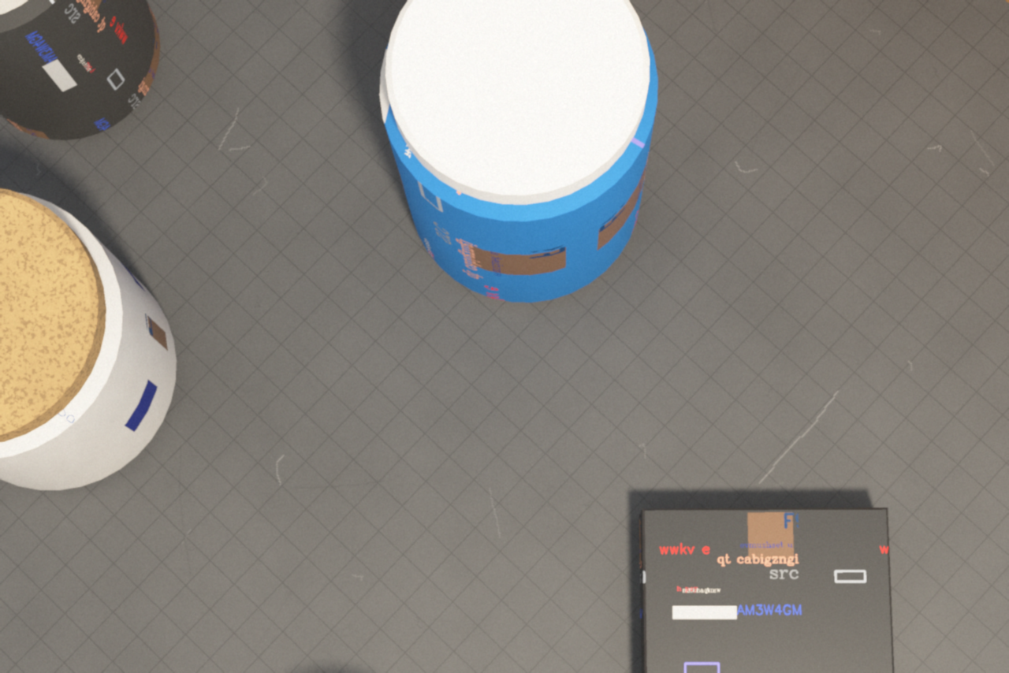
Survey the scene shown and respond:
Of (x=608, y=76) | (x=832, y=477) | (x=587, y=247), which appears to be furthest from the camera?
(x=832, y=477)

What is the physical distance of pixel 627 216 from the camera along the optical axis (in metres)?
0.649

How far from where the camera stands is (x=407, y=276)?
2.315 ft

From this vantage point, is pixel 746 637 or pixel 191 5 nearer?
pixel 746 637

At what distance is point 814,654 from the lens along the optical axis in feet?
2.128

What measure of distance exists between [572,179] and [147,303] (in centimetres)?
18.1

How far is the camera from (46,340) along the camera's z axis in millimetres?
588

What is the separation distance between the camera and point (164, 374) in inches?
26.58

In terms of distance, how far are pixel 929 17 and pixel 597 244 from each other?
0.576ft

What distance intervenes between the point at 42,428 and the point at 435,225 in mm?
144

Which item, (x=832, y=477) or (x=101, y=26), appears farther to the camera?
(x=832, y=477)

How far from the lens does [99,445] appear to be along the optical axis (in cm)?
64.5

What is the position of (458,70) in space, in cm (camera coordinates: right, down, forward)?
(-1.4, -8.0, 56.7)

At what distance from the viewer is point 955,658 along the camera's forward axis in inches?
26.51

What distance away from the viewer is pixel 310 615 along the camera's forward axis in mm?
683

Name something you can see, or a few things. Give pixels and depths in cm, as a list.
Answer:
- jar (521, 137): 56.3 cm

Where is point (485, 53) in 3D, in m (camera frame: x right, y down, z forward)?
(-0.006, -0.085, 0.568)

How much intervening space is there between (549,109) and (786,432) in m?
0.186
